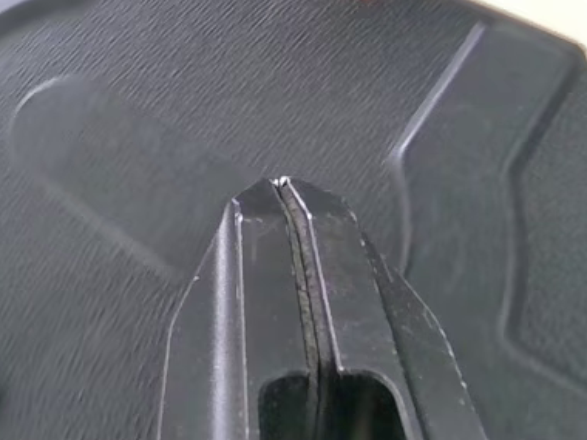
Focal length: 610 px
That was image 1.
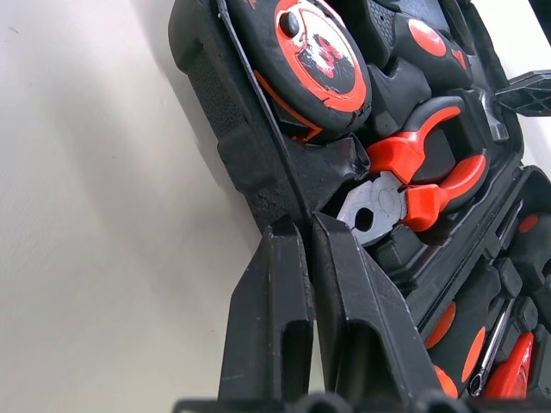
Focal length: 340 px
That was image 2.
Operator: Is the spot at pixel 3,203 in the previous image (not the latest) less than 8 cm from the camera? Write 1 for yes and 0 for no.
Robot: 0
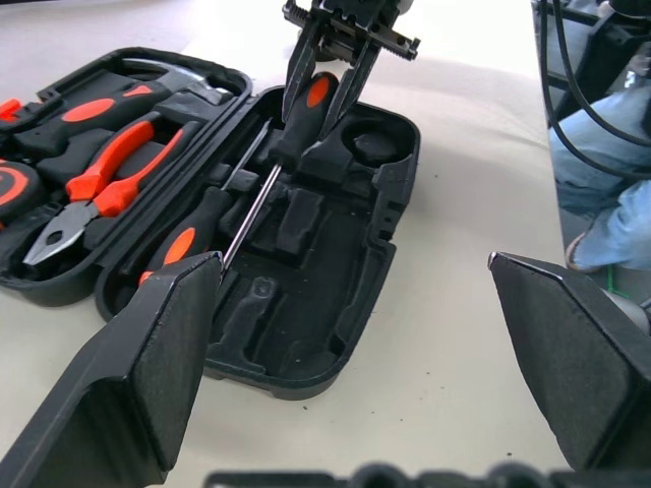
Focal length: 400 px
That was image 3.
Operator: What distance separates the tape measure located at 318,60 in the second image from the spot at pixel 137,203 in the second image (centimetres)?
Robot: ~7.4 cm
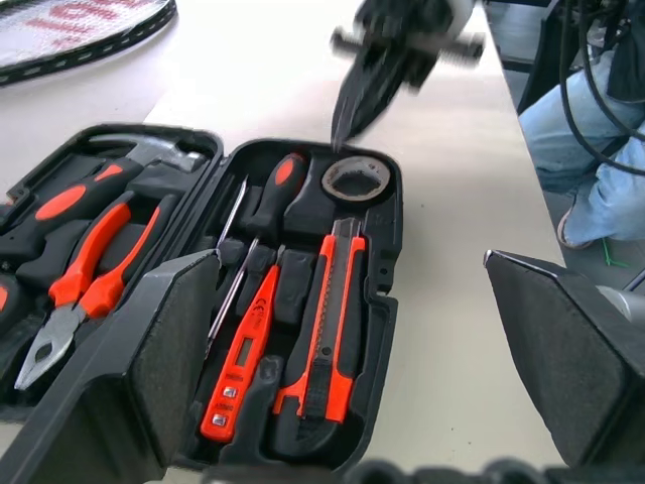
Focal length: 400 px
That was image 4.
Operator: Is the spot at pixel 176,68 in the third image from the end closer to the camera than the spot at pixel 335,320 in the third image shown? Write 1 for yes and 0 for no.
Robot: 1
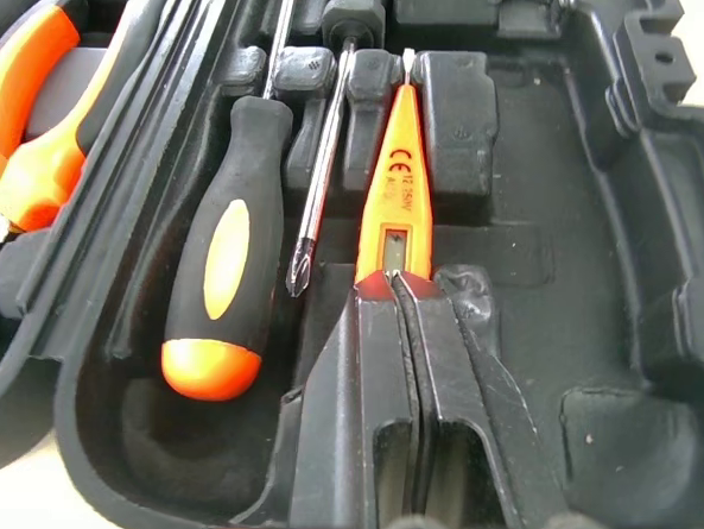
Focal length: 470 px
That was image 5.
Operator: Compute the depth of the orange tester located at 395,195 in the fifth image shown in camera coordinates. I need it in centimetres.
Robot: ~11.8 cm
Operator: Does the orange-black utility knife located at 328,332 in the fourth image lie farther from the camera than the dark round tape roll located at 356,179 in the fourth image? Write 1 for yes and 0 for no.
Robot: 0
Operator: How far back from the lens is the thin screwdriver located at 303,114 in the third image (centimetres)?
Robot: ~27.5 cm
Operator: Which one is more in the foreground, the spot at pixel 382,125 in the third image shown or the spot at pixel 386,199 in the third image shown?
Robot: The spot at pixel 386,199 in the third image shown
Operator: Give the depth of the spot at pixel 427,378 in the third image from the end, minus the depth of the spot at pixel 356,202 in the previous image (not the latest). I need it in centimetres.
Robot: -7.4 cm
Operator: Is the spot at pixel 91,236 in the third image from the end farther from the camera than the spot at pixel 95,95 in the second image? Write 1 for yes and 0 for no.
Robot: 1
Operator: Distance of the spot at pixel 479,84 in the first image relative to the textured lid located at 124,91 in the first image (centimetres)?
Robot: ~7.1 cm
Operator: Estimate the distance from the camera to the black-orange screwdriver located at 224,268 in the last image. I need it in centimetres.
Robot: ~10.5 cm
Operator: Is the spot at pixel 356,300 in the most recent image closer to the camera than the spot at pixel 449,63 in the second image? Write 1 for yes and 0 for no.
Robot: 1
